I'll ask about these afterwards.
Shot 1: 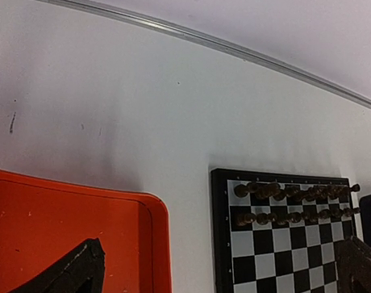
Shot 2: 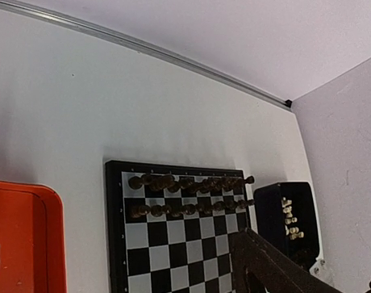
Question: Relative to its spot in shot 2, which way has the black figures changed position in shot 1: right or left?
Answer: right

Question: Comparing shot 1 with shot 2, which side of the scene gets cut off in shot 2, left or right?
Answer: left

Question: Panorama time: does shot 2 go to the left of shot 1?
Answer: no

